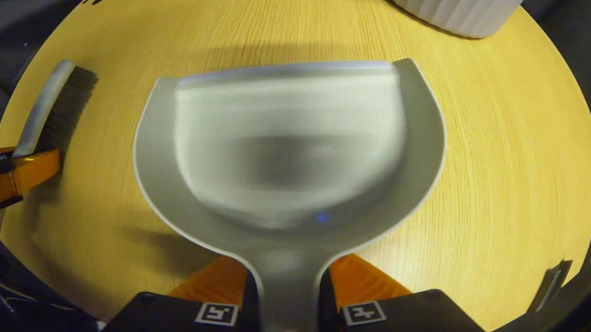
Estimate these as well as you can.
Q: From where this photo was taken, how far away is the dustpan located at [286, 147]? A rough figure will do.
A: 17 cm.
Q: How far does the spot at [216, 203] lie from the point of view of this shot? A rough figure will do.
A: 16 cm.
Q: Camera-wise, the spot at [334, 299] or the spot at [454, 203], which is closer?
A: The spot at [334, 299].
